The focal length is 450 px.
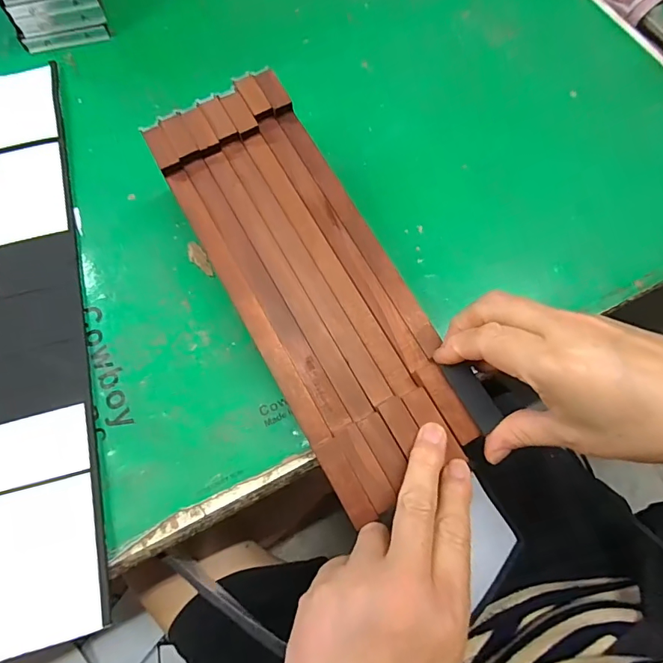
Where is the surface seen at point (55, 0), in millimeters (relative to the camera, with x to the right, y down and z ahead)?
(-255, -306, 414)

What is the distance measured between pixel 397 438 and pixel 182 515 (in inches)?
6.16

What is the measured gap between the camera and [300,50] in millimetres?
442

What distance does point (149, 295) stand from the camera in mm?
355

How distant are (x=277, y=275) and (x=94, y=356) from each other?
0.158m

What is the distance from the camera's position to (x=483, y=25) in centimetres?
45.2

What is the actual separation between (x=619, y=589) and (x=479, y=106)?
1.376 ft

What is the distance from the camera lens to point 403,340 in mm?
294

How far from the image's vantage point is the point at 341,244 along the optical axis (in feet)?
1.011

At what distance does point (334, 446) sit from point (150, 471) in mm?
141

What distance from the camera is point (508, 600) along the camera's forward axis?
34.3 centimetres

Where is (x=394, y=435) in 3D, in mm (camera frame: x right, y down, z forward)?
(38, 62, 267)

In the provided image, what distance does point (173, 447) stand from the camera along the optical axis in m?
0.319

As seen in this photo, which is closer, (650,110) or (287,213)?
(287,213)

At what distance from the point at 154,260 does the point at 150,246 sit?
0.043 ft

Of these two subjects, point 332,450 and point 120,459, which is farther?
point 120,459

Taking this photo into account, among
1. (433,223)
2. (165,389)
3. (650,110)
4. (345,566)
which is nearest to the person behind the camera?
(345,566)

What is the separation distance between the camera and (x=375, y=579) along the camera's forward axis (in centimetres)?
21.1

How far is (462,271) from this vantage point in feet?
1.185

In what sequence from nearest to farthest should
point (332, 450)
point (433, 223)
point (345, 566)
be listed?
point (345, 566)
point (332, 450)
point (433, 223)

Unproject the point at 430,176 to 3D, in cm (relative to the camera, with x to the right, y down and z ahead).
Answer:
(8.7, -13.5, 39.1)

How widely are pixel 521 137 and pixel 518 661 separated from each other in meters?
0.408

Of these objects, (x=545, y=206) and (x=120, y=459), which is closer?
(x=120, y=459)
